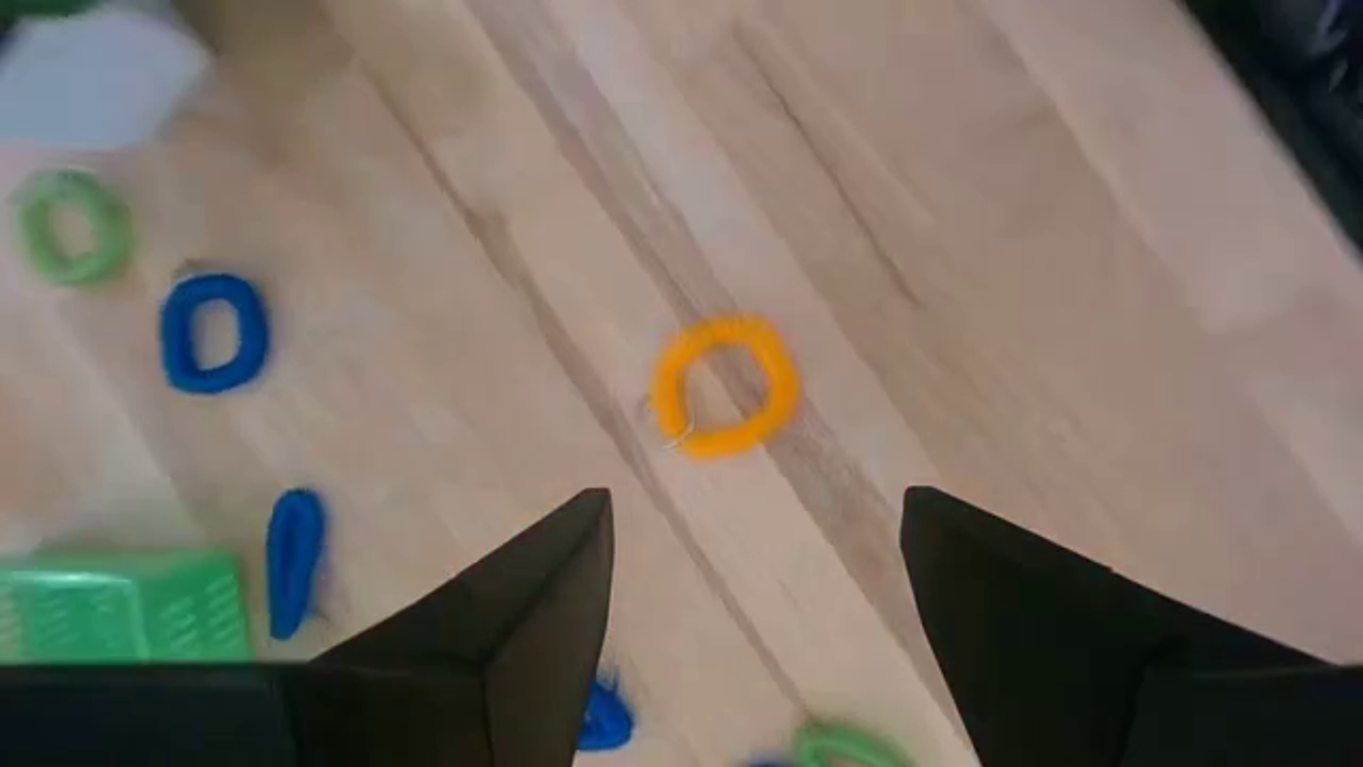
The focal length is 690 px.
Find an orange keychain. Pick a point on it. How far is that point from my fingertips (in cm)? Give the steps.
Where the fingertips would meet: at (750, 510), depth ≈ 11.0 cm
Orange keychain: at (740, 331), depth ≈ 24.8 cm
Ahead = object depth - fingertip depth = 24.8 - 11.0 = 13.8 cm
Right of the fingertips ≈ 0.9 cm
Down from the fingertips ≈ -4.0 cm
Total distance = √(ahead² + right² + down²) = √(13.8² + 0.9² + (-4.0)²) = 14.4 cm
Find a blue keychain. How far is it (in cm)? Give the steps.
Location: (205, 288)
Opposite edges: (209, 276), (220, 391)
Apparent span = √((220 - 209)² + (391 - 276)²) = 116 px
Physical span ≈ 4.9 cm
Depth = focal length · physical span / apparent span = 690 · 4.9 / 116 = 29.1 cm
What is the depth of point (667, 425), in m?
0.258
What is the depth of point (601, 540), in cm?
9.4
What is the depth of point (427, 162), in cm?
27.0
